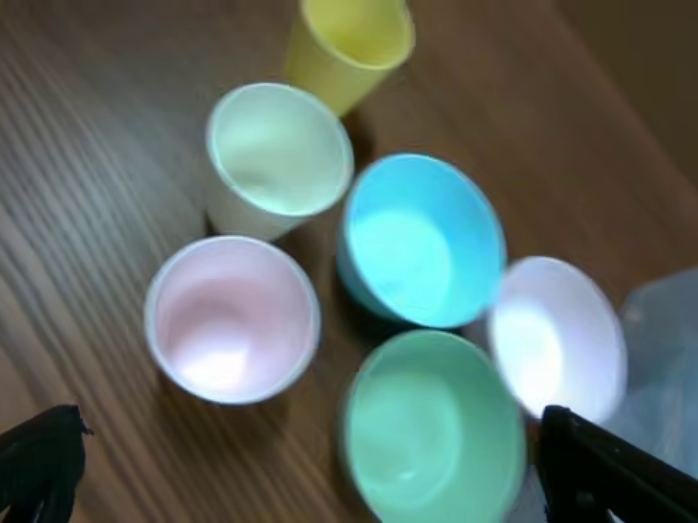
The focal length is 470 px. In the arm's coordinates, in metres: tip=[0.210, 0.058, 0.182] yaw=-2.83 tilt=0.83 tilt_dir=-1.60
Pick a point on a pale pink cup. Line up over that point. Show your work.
Pale pink cup: at (230, 302)
Spot straight below the gripper: (191, 419)
Gap right in the picture: about 0.015 m
Gap up in the picture: about 0.067 m
Picture right, in the arm's axes = (cos(yaw), sin(yaw)) = (cos(-2.83), sin(-2.83)) = (-0.952, -0.307)
Picture up, in the arm's axes = (-sin(yaw), cos(yaw)) = (0.307, -0.952)
Move = gap right * picture right + gap up * picture up = 0.015 * (-0.952, -0.307) + 0.067 * (0.307, -0.952) = (0.006, -0.068) m
New position = tip + move = (0.210, 0.058) + (0.006, -0.068) = (0.216, -0.010) m
Distance to move = sqrt(0.006^2 + (-0.068)^2) = 0.068 m
Lined up to begin with (within 0.02 m)? 0.068 >= 0.02, so no
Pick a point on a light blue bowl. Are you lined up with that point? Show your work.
Light blue bowl: at (420, 256)
Spot straight below the gripper: (191, 419)
Gap right in the picture: about 0.159 m
Gap up in the picture: about 0.119 m
Picture right, in the arm's axes = (cos(yaw), sin(yaw)) = (cos(-2.83), sin(-2.83)) = (-0.952, -0.307)
Picture up, in the arm's axes = (-sin(yaw), cos(yaw)) = (0.307, -0.952)
Move = gap right * picture right + gap up * picture up = 0.159 * (-0.952, -0.307) + 0.119 * (0.307, -0.952) = (-0.115, -0.162) m
New position = tip + move = (0.210, 0.058) + (-0.115, -0.162) = (0.095, -0.104) m
Distance to move = sqrt((-0.115)^2 + (-0.162)^2) = 0.199 m
Lined up (within 0.02 m)? 0.199 >= 0.02, so no
